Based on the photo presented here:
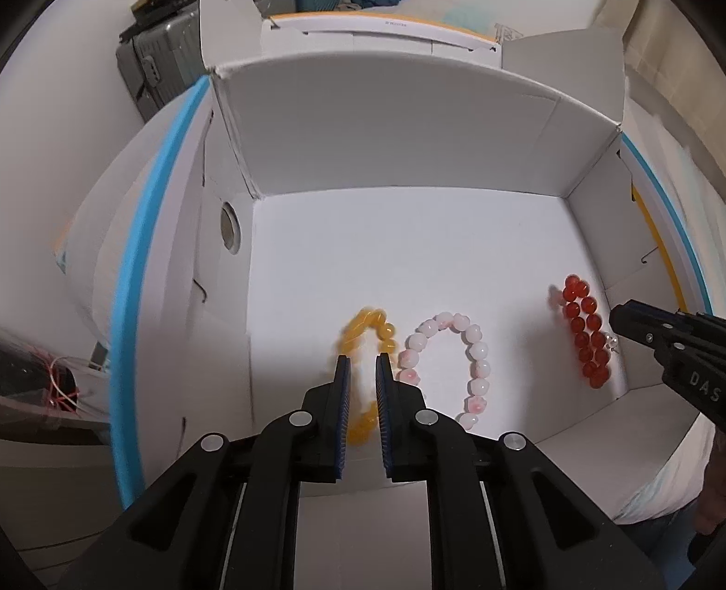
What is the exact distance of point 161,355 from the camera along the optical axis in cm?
7.2

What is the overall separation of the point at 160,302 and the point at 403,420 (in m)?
0.084

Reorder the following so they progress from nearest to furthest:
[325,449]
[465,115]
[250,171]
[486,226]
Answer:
[325,449]
[465,115]
[250,171]
[486,226]

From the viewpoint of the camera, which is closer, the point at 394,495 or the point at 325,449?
the point at 325,449

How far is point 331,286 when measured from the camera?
0.192 meters

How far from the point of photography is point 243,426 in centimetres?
13.9

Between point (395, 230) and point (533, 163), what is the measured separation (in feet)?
0.485

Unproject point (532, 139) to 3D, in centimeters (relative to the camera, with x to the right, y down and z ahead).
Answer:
(14.0, -12.9, 17.9)

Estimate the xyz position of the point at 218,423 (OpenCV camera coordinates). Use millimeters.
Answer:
(-67, 59, 109)

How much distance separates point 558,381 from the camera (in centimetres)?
17.6

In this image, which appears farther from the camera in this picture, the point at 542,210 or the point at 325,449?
the point at 542,210

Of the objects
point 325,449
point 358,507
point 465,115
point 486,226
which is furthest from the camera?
point 486,226

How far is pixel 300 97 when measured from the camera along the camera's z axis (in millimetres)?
138

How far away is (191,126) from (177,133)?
0.013m

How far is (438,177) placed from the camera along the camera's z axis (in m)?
0.222

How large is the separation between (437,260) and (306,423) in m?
0.163

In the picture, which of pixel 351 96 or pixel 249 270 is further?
pixel 249 270

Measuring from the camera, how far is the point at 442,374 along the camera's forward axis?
0.175 meters

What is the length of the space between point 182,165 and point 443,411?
193mm

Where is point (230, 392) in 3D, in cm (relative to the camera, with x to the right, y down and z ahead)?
(-7.0, 5.1, 13.1)

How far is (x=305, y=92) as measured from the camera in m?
0.135

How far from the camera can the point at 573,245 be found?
227 millimetres

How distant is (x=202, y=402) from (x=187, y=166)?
9.9 centimetres
